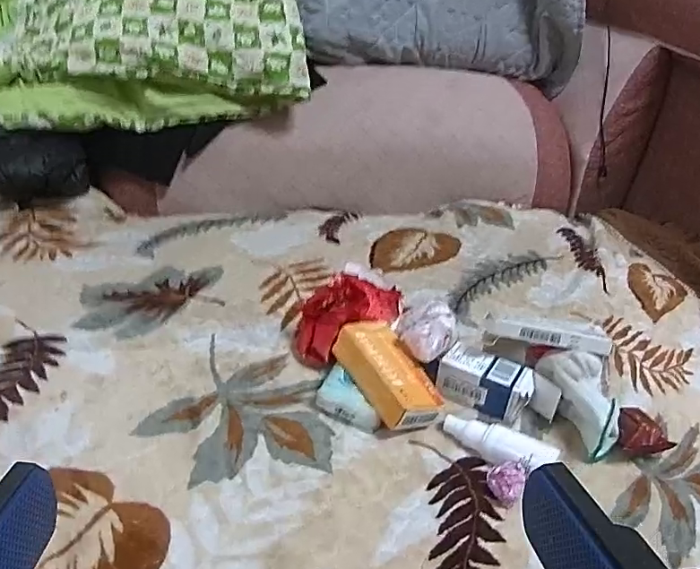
Input: Who is nearer to the camera, the spot at (178, 248) or the spot at (362, 77)?
Output: The spot at (178, 248)
Input: Compare the spot at (637, 285) with the spot at (457, 122): which one is closer to the camera?
Output: The spot at (637, 285)
Input: camera-to-spot at (350, 130) minus camera-to-spot at (174, 254)?
Output: About 6.9 in
Input: Checking: how far is the spot at (505, 279) from my camera right now?
Output: About 26.6 in
Input: Give an estimate of the distance between the spot at (350, 130) and the spot at (178, 248).
Output: About 12.8 in
